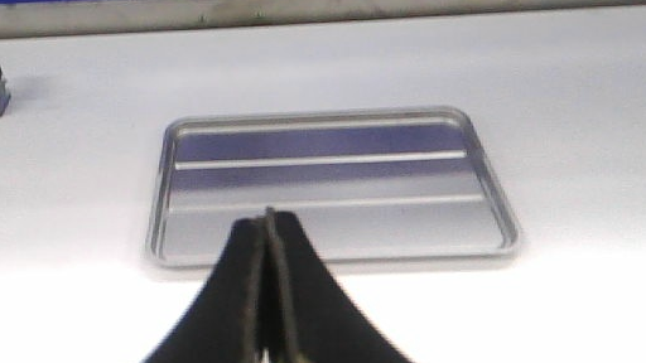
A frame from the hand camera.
Q1. The gripper needs to line up with the silver tray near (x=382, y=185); what side-to-side move does that take?
A1. 3.3 in right

Q2. What's the depth of the silver tray in this frame?
A2. 17.3 in

